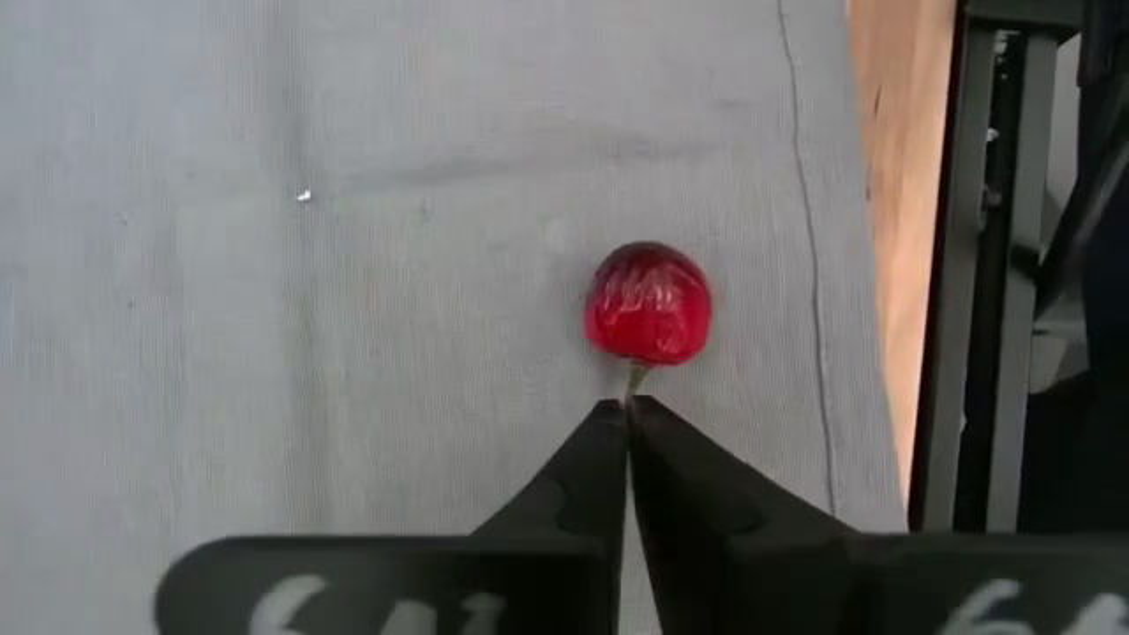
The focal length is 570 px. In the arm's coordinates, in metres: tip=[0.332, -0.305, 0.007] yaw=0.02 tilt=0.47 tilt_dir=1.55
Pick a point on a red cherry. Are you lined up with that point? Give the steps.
Red cherry: pixel (648, 306)
Spot straight below the gripper: (616, 419)
Error right in the image ≈ 0.004 m
Error up in the image ≈ 0.022 m
Image right, in the arm's axes = (cos(yaw), sin(yaw)) = (cos(0.02), sin(0.02)) = (1.000, 0.020)
Image up, in the arm's axes = (-sin(yaw), cos(yaw)) = (-0.020, 1.000)
Move = error right · image right + error up · image up = 0.004 · (1.000, 0.020) + 0.022 · (-0.020, 1.000) = (0.004, 0.022) m
Target = tip + move = (0.332, -0.305) + (0.004, 0.022) = (0.336, -0.283) m
Distance to move = √(0.004² + 0.022²) = 0.022 m
Lined up (within 0.02 m)? 0.022 ≥ 0.02, so no
